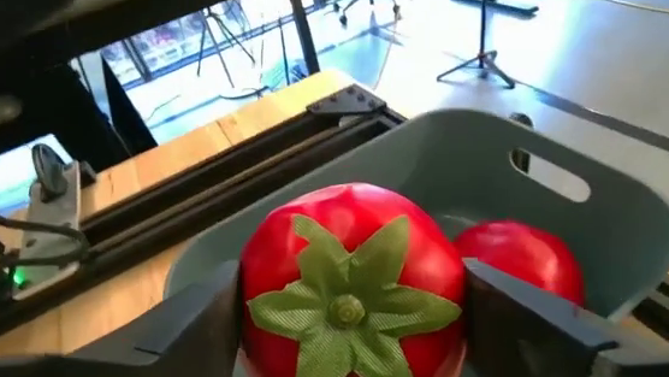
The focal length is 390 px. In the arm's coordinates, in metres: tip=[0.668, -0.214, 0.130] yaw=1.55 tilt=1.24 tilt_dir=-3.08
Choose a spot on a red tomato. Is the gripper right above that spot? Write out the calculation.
Red tomato: pixel (349, 292)
Where the gripper would land: (358, 276)
Gap right in the picture ~ -0.001 m
Gap up in the picture ~ -0.017 m
Picture right, in the arm's axes = (cos(yaw), sin(yaw)) = (cos(1.55), sin(1.55)) = (0.021, 1.000)
Picture up, in the arm's axes = (-sin(yaw), cos(yaw)) = (-1.000, 0.021)
Move = gap right * picture right + gap up * picture up = -0.001 * (0.021, 1.000) + (-0.017) * (-1.000, 0.021) = (0.017, -0.001) m
Goal = tip + move = (0.668, -0.214) + (0.017, -0.001) = (0.685, -0.215) m
Distance to move = sqrt(0.017**2 + (-0.001)**2) = 0.017 m
Lined up (within 0.02 m)? 0.017 < 0.02, so yes
